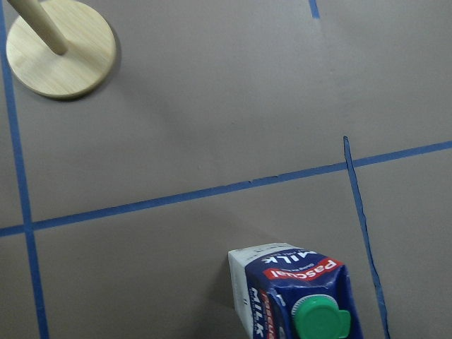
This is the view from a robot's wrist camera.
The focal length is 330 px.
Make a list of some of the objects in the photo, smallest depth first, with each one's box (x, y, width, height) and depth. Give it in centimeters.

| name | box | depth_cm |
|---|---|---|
| blue milk carton | [228, 243, 135, 96] | 22.4 |
| wooden paper towel holder | [6, 0, 110, 100] | 38.2 |

